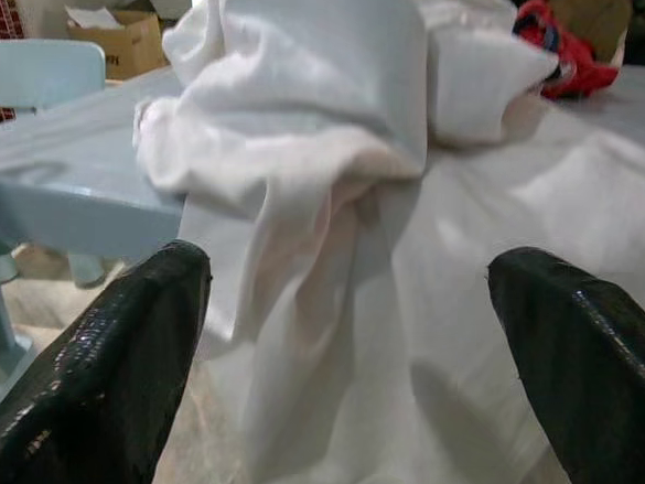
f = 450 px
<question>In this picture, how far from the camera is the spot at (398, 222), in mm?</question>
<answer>199</answer>
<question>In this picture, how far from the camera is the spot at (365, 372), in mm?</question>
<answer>191</answer>
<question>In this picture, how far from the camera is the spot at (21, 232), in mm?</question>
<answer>251</answer>
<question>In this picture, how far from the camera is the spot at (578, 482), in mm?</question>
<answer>77</answer>
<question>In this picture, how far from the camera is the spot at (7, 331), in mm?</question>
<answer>791</answer>
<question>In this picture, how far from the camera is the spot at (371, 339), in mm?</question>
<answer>189</answer>
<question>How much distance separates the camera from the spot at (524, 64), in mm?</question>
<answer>215</answer>
